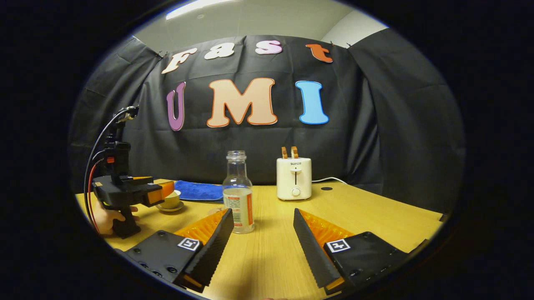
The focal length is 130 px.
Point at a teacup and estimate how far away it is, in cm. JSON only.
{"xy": [170, 200], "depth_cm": 28.6}
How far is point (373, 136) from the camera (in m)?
0.632
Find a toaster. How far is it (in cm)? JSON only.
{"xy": [294, 178], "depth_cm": 45.4}
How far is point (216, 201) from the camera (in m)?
0.432
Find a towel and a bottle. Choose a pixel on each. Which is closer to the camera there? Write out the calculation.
Towel: pixel (199, 190), depth ≈ 46.7 cm
Bottle: pixel (238, 196), depth ≈ 24.2 cm
Comparison: 24.2 < 46.7
Closer to the camera: bottle
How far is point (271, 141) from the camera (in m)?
0.682
